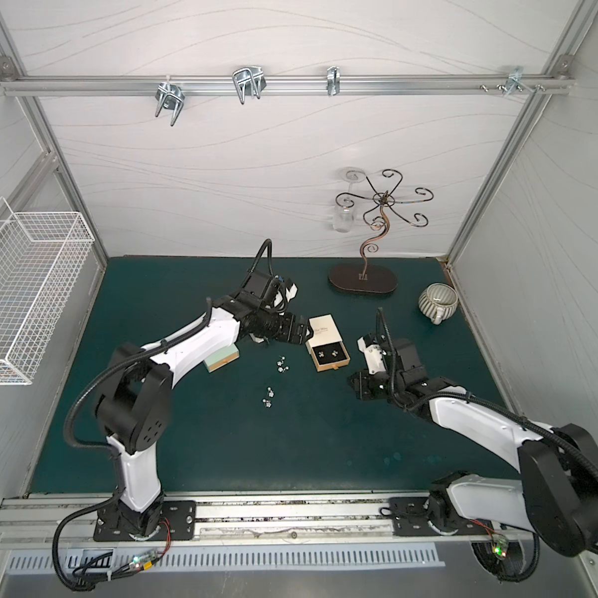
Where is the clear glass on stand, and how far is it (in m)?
(343, 218), 1.063 m
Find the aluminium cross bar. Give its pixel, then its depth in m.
(544, 86), 0.808 m
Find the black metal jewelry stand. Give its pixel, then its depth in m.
(363, 277), 1.172 m
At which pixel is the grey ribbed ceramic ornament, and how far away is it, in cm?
(439, 300), 111.3 cm
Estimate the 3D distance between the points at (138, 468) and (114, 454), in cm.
5.4
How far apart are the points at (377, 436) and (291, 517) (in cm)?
26.7
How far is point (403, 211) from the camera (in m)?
0.920
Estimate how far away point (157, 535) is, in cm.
72.4
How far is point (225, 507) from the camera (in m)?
0.777
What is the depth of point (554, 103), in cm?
85.5
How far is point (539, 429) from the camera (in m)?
0.482
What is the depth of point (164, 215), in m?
1.158
